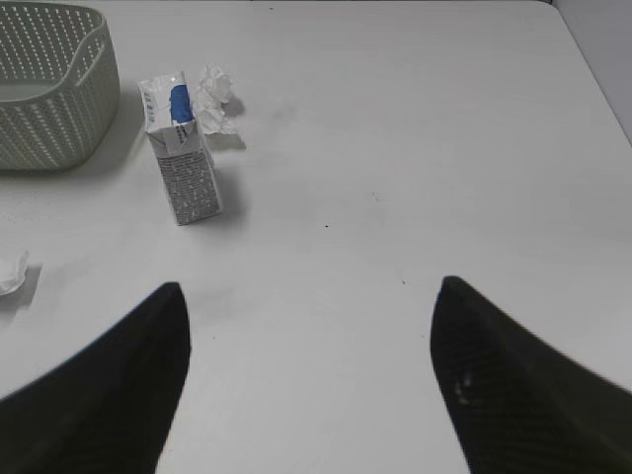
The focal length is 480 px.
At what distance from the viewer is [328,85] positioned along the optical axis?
515 millimetres

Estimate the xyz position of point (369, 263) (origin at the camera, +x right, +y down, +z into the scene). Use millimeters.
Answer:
(40, 35, 378)

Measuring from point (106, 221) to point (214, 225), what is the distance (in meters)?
0.09

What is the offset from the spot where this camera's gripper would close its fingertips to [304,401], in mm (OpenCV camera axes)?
(-8, 93, 194)

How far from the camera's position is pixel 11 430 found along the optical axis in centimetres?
6.4

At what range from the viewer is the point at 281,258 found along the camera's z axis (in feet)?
1.25

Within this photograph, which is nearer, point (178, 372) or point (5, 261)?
point (178, 372)

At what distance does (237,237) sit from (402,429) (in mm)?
190

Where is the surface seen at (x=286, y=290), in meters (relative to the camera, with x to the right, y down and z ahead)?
(-0.024, 0.054, 0.364)

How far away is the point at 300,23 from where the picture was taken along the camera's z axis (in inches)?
23.16

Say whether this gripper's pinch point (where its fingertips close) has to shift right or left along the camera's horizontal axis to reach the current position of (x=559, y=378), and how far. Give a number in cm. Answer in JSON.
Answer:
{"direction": "right", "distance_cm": 3.9}

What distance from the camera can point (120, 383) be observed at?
0.266 feet

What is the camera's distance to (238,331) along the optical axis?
34.5 cm

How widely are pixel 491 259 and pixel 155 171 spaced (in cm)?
30.0

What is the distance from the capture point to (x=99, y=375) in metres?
0.08

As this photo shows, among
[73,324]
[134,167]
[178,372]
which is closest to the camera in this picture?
[178,372]

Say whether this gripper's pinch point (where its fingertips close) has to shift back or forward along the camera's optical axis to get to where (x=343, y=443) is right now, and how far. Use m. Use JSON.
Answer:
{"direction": "forward", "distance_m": 0.178}

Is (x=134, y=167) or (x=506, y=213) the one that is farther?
(x=134, y=167)

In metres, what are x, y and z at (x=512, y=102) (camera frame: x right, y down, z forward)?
(0.195, -0.117, 0.490)

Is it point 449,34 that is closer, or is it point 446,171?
point 446,171

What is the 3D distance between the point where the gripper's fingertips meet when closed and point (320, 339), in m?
0.23

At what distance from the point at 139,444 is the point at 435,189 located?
0.37 meters

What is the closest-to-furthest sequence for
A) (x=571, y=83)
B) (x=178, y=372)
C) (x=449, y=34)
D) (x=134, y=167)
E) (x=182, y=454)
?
(x=178, y=372) → (x=182, y=454) → (x=134, y=167) → (x=571, y=83) → (x=449, y=34)

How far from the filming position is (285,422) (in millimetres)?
307

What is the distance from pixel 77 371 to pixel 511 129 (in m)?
0.46

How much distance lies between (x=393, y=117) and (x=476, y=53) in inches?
5.64

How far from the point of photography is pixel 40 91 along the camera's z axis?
1.701 ft
